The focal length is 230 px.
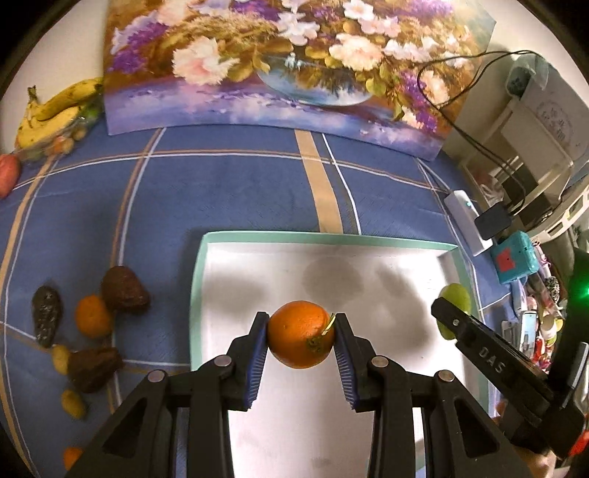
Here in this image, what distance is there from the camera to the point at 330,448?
13.6 cm

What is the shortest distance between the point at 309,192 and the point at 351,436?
0.243 m

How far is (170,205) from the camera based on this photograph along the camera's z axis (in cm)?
19.0

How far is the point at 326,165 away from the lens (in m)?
0.266

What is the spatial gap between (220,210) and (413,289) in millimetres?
216

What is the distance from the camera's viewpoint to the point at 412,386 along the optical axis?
6.4 cm

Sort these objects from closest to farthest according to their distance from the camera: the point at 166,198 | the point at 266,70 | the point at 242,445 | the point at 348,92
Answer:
1. the point at 242,445
2. the point at 166,198
3. the point at 266,70
4. the point at 348,92

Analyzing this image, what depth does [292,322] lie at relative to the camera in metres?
0.099

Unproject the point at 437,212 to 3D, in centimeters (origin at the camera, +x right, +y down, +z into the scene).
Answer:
(22.2, -7.4, 30.4)

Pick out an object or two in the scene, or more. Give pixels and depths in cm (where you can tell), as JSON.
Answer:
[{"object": "red fruit", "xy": [8, 174]}, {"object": "green fruit", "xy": [457, 296], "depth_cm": 16.3}, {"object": "orange fruit", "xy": [72, 457]}, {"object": "white tray", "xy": [257, 237], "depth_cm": 17.5}]

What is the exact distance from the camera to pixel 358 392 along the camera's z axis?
6.2 cm

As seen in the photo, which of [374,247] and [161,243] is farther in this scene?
[374,247]

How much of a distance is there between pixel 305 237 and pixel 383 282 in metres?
0.095

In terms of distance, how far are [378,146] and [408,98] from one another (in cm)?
10.4

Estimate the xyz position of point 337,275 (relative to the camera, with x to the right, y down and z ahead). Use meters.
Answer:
(0.037, 0.015, 0.206)

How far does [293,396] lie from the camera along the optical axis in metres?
0.151

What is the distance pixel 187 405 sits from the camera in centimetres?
6.0

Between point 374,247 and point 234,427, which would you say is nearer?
point 234,427
